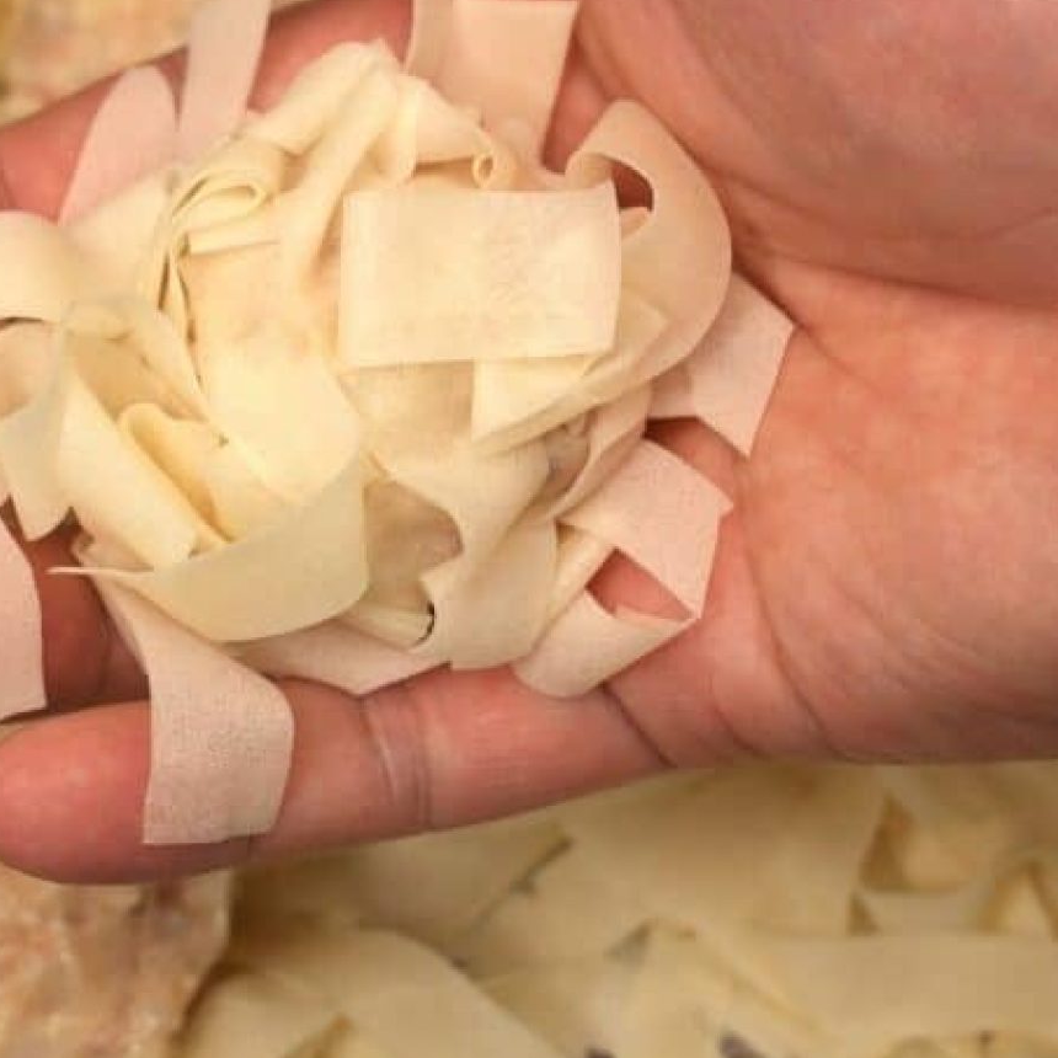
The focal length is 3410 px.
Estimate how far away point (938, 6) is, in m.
0.300
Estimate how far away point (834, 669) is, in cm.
31.4
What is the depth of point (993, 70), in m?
0.299
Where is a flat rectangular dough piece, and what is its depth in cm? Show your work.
Position in the image: (476, 276)
Edges: (340, 286), (620, 266)
Size in the image = sqrt((620 - 340)^2 + (286 - 266)^2) = 281 px
True size ≈ 2.5 cm
Depth = focal length * true size / size in the image = 3410 * 2.5 / 281 = 30.3 cm
